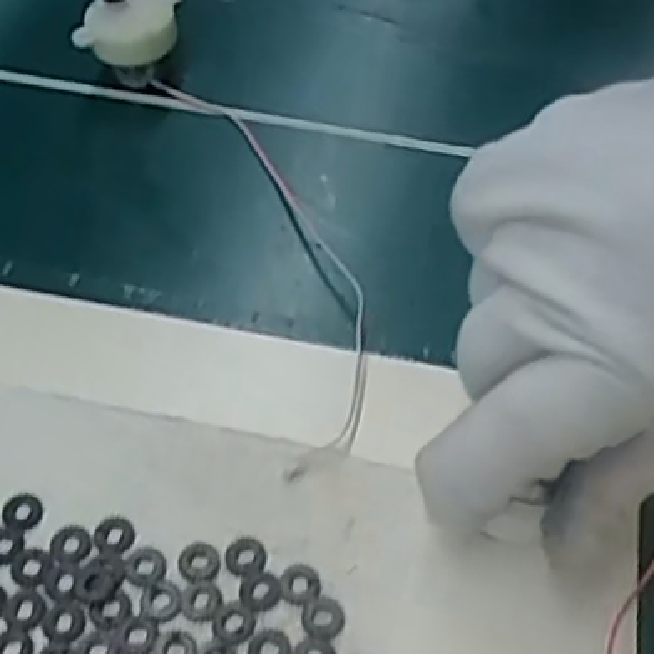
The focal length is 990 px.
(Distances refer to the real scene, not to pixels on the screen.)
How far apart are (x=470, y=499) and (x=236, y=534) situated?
0.213 ft

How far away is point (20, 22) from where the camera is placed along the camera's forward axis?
15.34 inches

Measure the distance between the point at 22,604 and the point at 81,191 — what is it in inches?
5.71

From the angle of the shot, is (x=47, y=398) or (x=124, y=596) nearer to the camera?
(x=124, y=596)

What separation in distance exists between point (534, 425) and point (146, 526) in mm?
109

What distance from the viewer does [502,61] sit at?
386 millimetres

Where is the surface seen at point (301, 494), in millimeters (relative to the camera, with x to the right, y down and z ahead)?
(-7, 45, 270)

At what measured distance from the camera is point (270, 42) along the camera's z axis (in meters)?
0.390

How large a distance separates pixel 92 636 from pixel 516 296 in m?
0.132

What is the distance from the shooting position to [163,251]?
32.3cm

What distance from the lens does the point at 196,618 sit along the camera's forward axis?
25.0 centimetres

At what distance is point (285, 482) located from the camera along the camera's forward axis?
27.1 centimetres

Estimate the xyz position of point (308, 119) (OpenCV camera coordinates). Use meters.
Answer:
(-0.007, -0.076, 0.362)

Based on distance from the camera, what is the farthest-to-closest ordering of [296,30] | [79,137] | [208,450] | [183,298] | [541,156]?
[296,30]
[79,137]
[183,298]
[208,450]
[541,156]

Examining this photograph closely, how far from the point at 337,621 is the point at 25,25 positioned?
26.7 centimetres

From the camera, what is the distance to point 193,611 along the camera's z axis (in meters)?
0.250

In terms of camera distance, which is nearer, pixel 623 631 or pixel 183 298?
pixel 623 631

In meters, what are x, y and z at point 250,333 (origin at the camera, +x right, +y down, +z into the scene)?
(-0.024, 0.002, 0.304)

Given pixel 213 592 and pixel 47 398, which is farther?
pixel 47 398

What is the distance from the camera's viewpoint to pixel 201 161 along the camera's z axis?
0.347 metres

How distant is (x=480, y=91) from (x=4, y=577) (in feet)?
0.800

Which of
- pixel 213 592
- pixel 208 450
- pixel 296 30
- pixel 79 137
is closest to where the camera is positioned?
pixel 213 592

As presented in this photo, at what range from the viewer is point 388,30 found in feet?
1.289
